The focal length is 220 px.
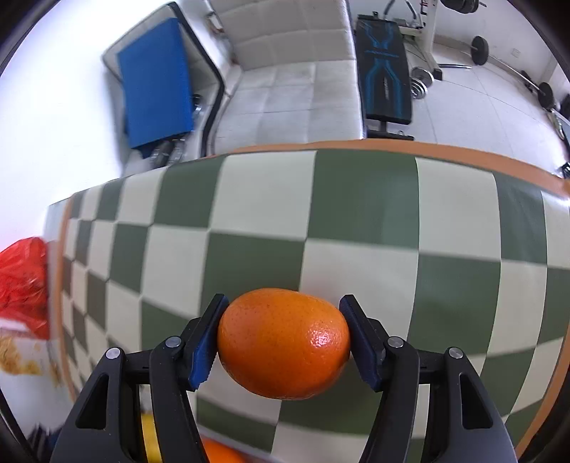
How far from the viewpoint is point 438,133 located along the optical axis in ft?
2.39

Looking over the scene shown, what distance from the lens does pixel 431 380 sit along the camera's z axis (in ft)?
0.19

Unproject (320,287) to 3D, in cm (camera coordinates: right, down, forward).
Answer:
(2.4, 3.0, 13.9)

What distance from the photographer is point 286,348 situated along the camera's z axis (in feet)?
0.24

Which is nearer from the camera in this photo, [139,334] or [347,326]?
[347,326]

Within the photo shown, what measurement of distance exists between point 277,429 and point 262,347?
12.2 cm

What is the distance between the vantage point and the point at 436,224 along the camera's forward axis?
0.403 ft

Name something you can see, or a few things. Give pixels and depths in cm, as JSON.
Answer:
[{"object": "mandarin", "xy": [283, 344], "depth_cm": 7.5}]

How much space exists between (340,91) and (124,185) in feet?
1.84

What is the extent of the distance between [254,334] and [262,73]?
0.78m

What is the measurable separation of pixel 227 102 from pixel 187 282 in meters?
0.64

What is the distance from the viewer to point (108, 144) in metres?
0.60

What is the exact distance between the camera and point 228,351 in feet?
0.26

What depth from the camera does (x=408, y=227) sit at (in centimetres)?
12.9

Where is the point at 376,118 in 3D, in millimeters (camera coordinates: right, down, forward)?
(396, -527, 768)

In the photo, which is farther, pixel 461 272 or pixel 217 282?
pixel 217 282

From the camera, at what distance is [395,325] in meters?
0.12
